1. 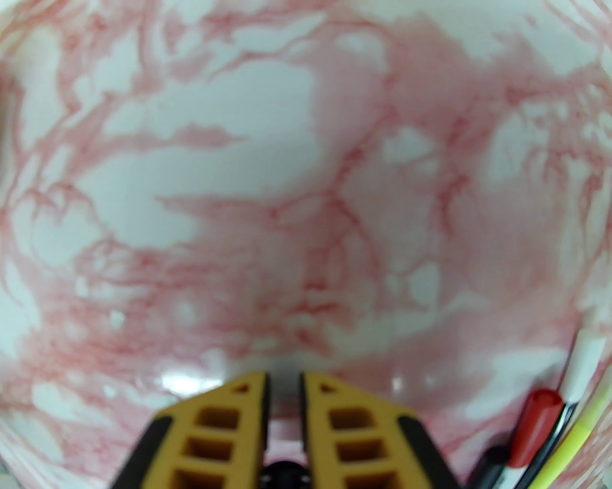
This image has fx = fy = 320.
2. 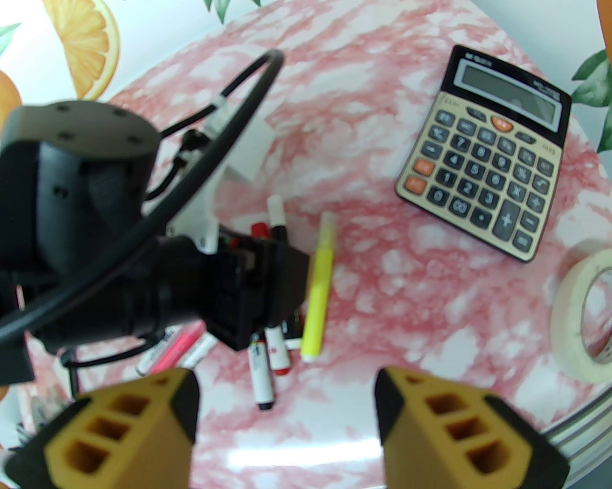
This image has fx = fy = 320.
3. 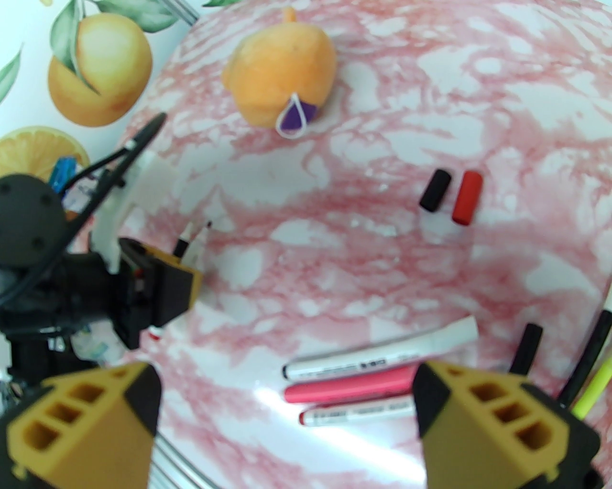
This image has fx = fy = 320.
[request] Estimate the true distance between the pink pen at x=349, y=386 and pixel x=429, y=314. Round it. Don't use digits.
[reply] seven centimetres
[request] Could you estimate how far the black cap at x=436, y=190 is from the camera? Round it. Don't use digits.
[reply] twenty-one centimetres
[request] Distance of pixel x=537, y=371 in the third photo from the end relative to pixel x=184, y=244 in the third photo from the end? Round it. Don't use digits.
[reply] fourteen centimetres
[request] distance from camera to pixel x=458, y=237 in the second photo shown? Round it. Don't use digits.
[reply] twenty-five centimetres
